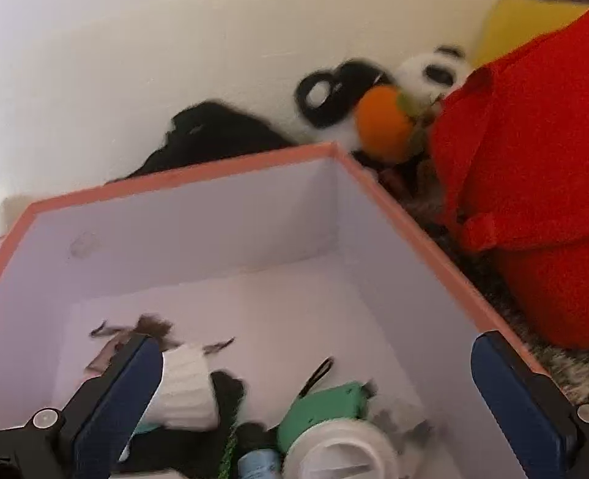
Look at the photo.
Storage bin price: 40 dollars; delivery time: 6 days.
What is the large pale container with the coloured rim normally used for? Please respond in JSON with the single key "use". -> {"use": "storing and holding items"}
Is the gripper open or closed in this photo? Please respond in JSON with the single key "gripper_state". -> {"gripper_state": "open"}
The round white lid at [340, 471] closer than the surface at [185, 319]? Return a boolean. -> True
Can you tell how far the surface at [11, 178] is from the camera in cm? -> 56.7 centimetres
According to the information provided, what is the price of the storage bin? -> The price of the storage bin is 40 dollars.
How far is the round white lid at [340, 471] to the spot at [258, 471] in cm? -> 4.9 centimetres
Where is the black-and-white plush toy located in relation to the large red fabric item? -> The black-and-white plush toy is next to the large red fabric item, on its left.
